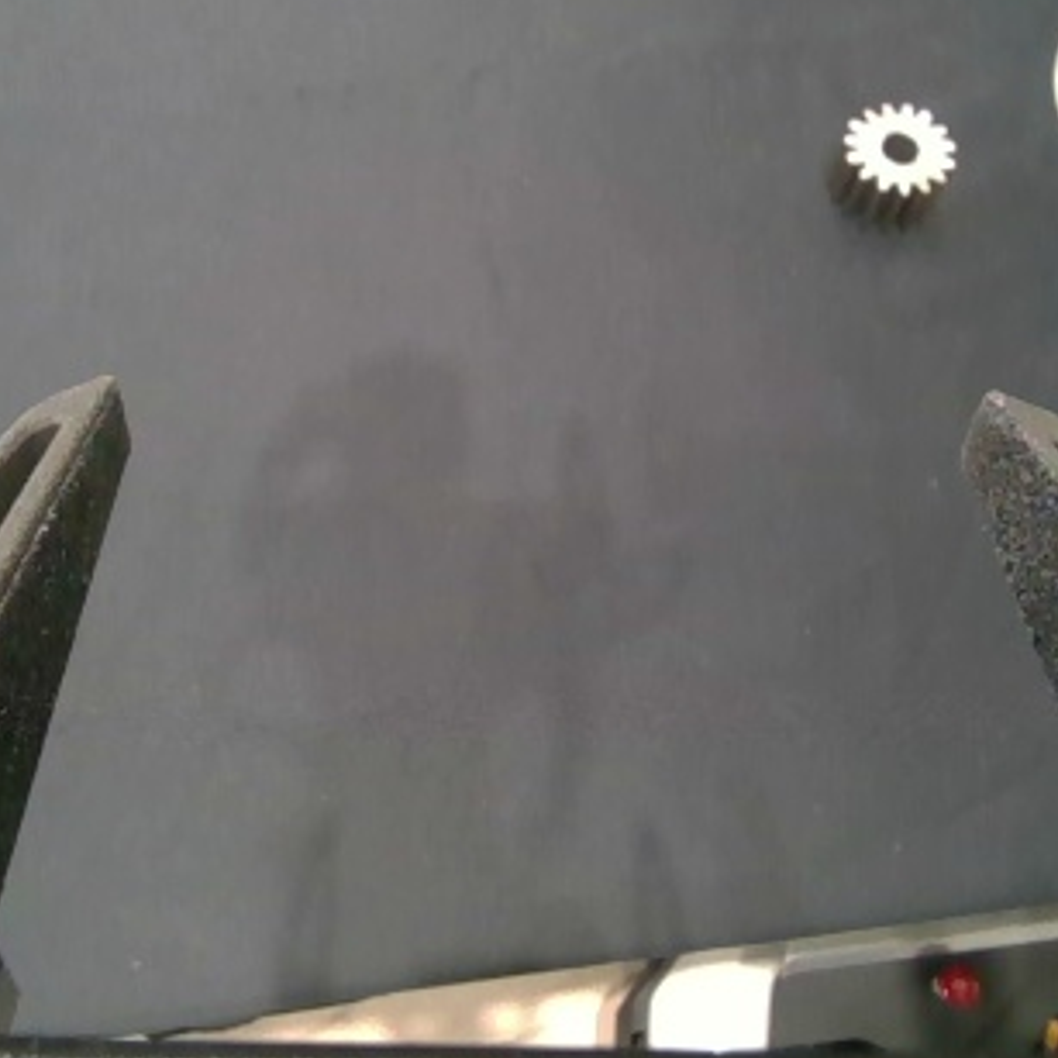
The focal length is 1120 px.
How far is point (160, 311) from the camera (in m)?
0.437
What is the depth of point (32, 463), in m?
0.108
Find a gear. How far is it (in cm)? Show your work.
Location: (894, 163)
Edge pixels: (878, 217), (912, 109)
Span in the image = sqrt((912 - 878)**2 + (217 - 109)**2) = 113 px
Actual span ~ 4.5 cm
Depth = focal length * actual span / span in the image = 1120 * 4.5 / 113 = 44.6 cm
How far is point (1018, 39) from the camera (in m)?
0.486
